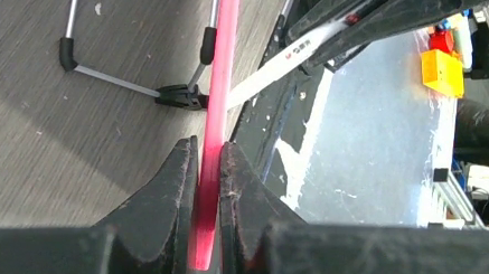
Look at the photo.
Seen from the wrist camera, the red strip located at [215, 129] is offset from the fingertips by 0.3 cm right.
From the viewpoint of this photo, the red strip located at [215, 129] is 14.0 cm away.
